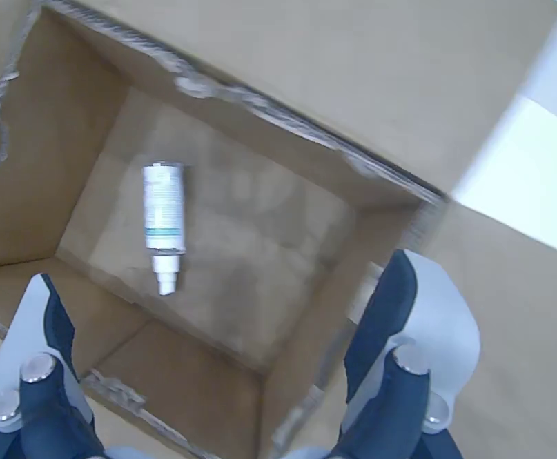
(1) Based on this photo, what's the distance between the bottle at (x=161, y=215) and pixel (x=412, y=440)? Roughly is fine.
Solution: 30 centimetres
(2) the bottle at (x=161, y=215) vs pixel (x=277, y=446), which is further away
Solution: The bottle at (x=161, y=215)
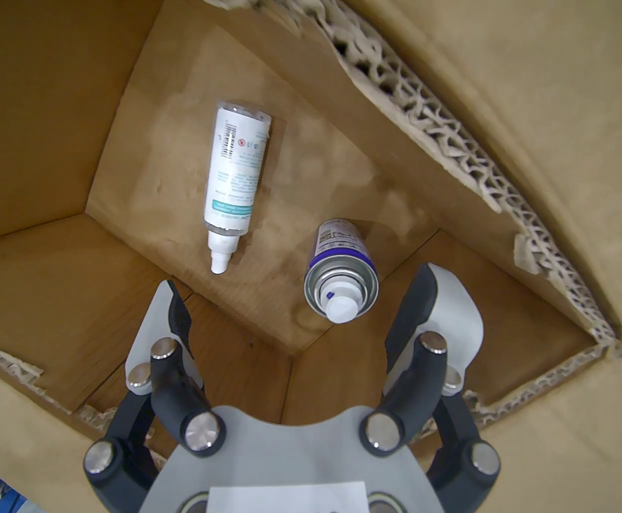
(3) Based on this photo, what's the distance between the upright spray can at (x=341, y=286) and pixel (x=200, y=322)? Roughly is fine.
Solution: 19 centimetres
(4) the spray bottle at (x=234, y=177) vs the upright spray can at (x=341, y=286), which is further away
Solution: The spray bottle
